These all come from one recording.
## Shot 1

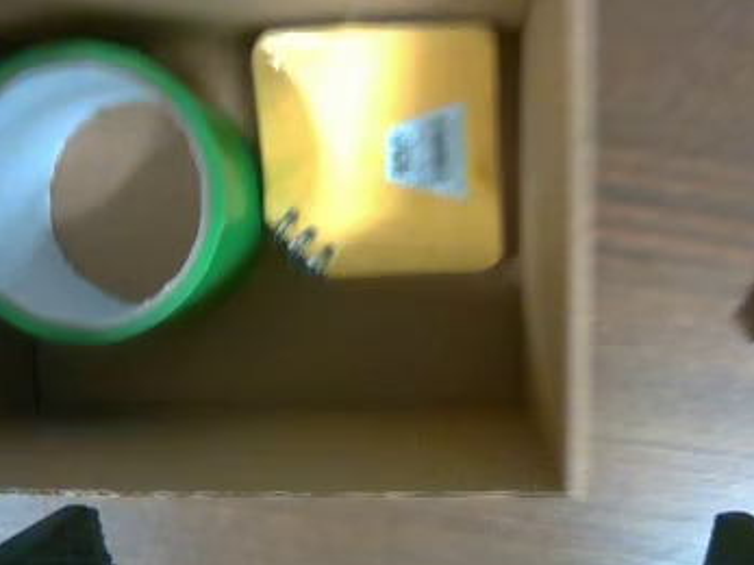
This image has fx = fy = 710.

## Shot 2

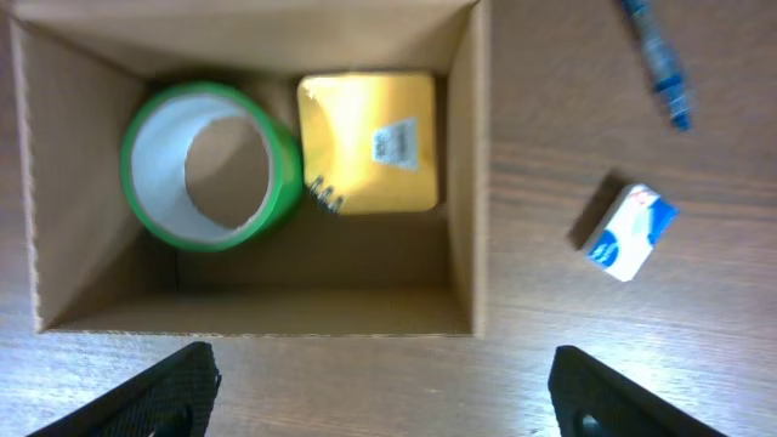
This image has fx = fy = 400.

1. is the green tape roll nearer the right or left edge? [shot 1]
left
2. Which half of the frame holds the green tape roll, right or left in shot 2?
left
